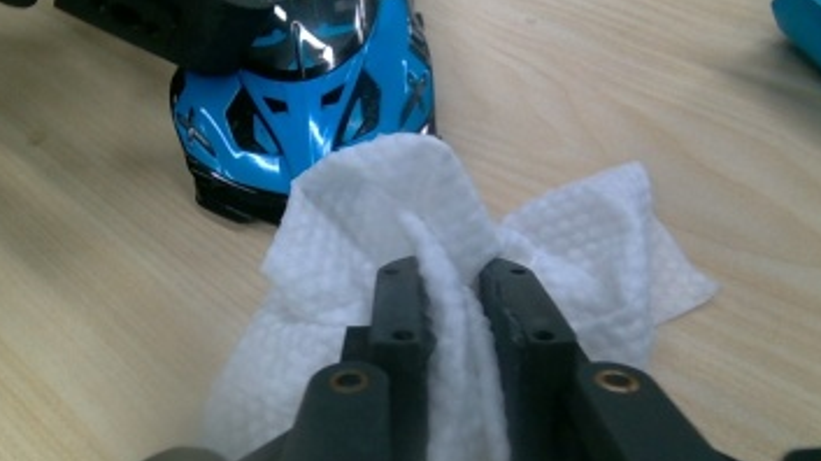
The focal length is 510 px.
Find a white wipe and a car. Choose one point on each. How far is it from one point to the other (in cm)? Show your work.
White wipe: at (384, 206), depth ≈ 9.3 cm
Car: at (329, 89), depth ≈ 12.3 cm
Offset across the image ≈ 3.5 cm
Depth offset = 12.3 - 9.3 = 3.0 cm
Straight-line distance = √(offset across the image² + depth offset²) = √(3.5² + 3.0²) = 4.6 cm
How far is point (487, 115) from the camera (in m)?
0.15
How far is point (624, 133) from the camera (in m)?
0.14
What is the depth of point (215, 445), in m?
0.09
